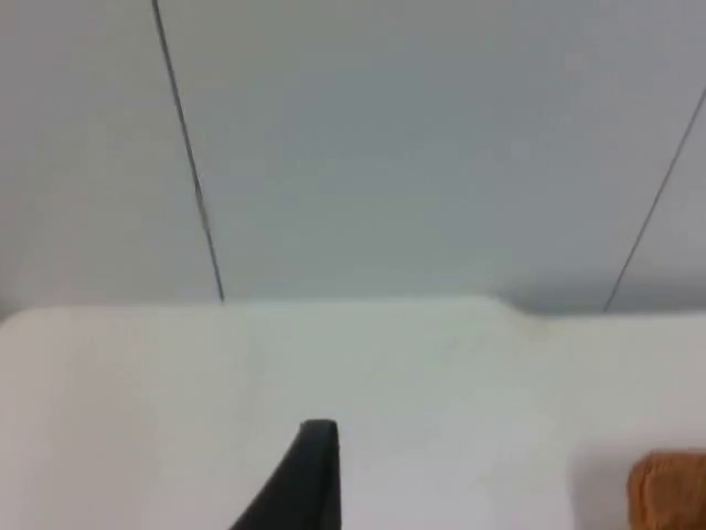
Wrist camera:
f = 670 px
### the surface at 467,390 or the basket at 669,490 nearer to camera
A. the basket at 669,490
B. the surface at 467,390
A. the basket at 669,490

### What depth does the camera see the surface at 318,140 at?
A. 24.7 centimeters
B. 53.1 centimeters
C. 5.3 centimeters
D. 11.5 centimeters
B. 53.1 centimeters

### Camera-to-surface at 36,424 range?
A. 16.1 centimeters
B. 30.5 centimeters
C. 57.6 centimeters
C. 57.6 centimeters

